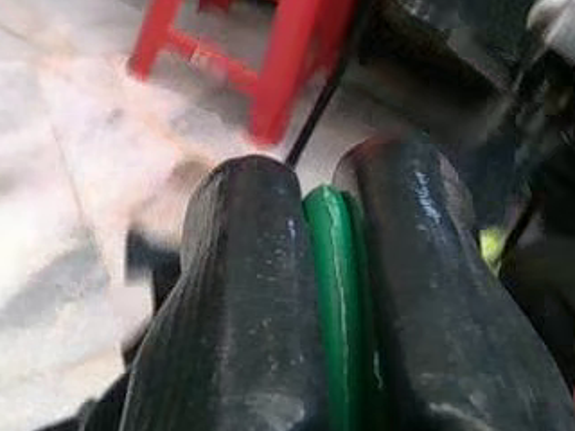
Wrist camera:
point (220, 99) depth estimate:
139.8 cm.
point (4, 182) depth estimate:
111.1 cm.
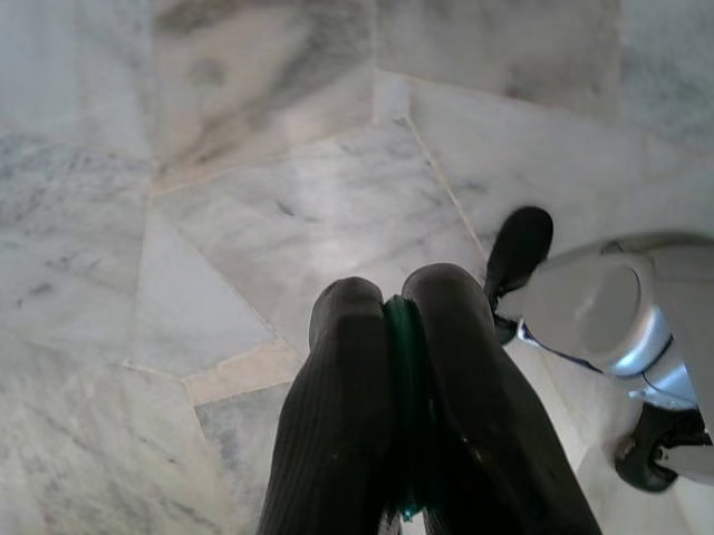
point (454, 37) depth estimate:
58.7 cm.
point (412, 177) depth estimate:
61.3 cm.
